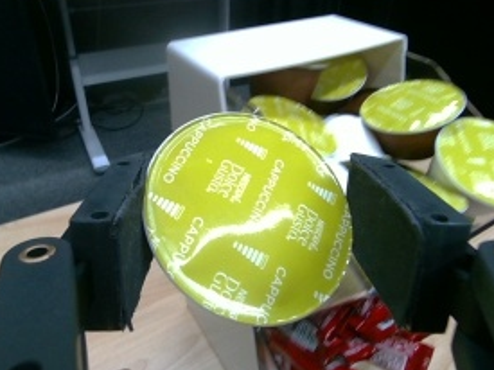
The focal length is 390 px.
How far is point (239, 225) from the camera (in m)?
0.08
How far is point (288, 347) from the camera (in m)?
0.23
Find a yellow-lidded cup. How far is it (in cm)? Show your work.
Position in the image: (247, 214)
Edge pixels: (167, 139), (326, 297)
Span in the image = sqrt((326 - 167)^2 + (297 - 139)^2) = 224 px
Physical span: about 4.5 cm
Distance from the camera = focal length * physical span / span in the image = 390 * 4.5 / 224 = 7.8 cm
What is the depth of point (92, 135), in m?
1.80
